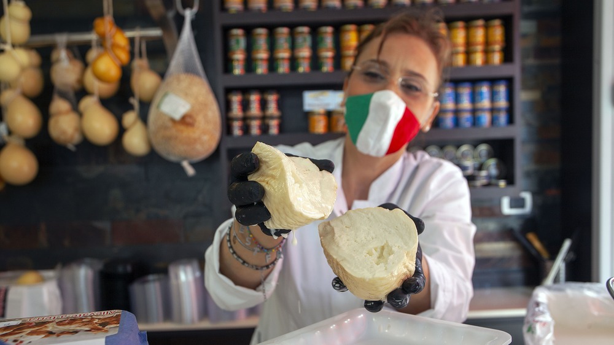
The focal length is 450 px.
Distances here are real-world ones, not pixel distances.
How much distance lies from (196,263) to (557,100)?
2.07 metres

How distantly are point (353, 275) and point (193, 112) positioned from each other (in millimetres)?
1341

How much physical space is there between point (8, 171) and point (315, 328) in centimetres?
195

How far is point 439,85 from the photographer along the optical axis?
149cm

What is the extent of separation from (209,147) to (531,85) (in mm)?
1744

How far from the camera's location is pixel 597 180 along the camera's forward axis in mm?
2078

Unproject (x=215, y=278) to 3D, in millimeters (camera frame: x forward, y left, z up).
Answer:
(1175, 239, -277)

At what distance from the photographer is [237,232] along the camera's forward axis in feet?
3.33

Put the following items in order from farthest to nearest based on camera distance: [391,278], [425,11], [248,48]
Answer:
[248,48] > [425,11] > [391,278]

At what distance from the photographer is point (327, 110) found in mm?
2191

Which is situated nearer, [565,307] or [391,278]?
[391,278]

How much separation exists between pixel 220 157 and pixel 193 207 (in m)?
0.42

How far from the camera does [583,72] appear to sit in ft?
7.16

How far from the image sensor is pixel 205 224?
242 cm

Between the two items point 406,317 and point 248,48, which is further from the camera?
point 248,48

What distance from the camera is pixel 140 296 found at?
6.75 feet

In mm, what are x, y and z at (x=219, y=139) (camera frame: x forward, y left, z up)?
(2111, 412, 155)

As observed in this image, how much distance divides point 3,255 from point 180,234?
0.94 meters

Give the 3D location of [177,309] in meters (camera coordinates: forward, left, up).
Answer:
(2.03, 0.59, -0.62)

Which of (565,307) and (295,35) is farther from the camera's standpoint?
(295,35)

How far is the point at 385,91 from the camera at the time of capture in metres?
1.29

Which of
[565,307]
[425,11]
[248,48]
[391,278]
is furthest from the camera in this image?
[248,48]

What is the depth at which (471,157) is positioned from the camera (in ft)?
7.33
